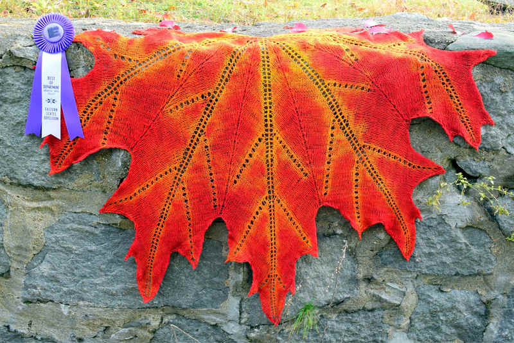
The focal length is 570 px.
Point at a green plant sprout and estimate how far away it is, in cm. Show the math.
Location: (306, 320)
Opposite edges: (297, 333), (313, 305)
Size in pixels = √((313 − 297)² + (333 − 305)²) = 32 px
True size ≈ 9.7 cm
Distance from the camera = focal length × true size / size in pixels = 570 × 9.7 / 32 = 172.8 cm
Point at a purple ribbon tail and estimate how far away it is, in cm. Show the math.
Location: (69, 102)
Opposite edges: (61, 52), (74, 137)
Size in pixels = √((74 − 61)² + (137 − 52)²) = 86 px
True size ≈ 23.3 cm
Distance from the camera = focal length × true size / size in pixels = 570 × 23.3 / 86 = 154.4 cm
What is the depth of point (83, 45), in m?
1.584
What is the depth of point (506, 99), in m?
1.652
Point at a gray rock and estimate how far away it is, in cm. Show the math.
Location: (111, 277)
Opposite edges: (32, 259), (223, 282)
Size in pixels = √((223 − 32)² + (282 − 259)²) = 192 px
True size ≈ 55.4 cm
Distance from the camera = focal length × true size / size in pixels = 570 × 55.4 / 192 = 164.5 cm
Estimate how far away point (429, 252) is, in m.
1.685
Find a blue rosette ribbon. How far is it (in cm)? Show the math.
Location: (53, 81)
Opposite edges: (52, 13), (53, 135)
Size in pixels = √((53 − 52)² + (135 − 13)²) = 122 px
True size ≈ 33.1 cm
Distance from the camera = focal length × true size / size in pixels = 570 × 33.1 / 122 = 154.6 cm
